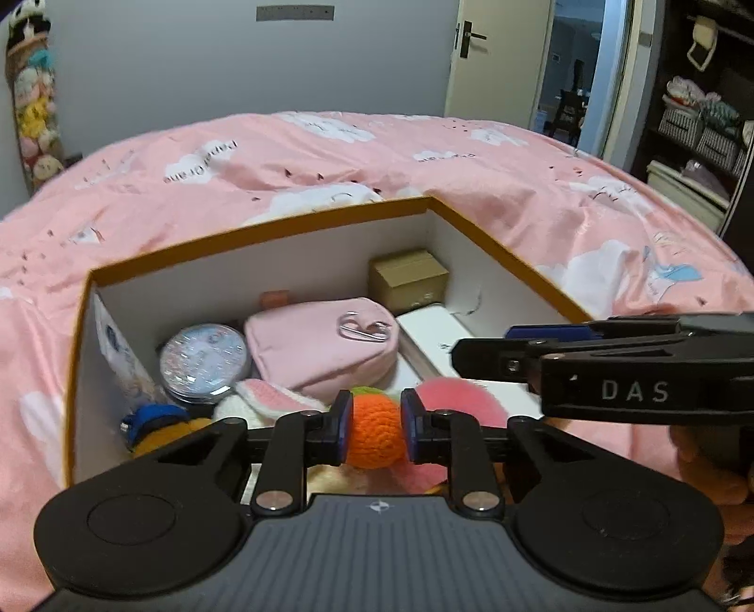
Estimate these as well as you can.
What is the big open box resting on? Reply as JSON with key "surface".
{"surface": "pink bedding with white clouds"}
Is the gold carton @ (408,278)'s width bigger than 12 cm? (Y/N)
N
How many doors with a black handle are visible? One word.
One
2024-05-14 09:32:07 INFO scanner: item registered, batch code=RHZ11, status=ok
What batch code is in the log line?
The batch code is RHZ11.
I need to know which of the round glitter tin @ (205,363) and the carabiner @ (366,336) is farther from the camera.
The carabiner is the more distant one.
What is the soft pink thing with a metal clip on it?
It looks like a small pink pouch.
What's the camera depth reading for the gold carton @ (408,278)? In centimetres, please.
The depth is 30.5 cm.
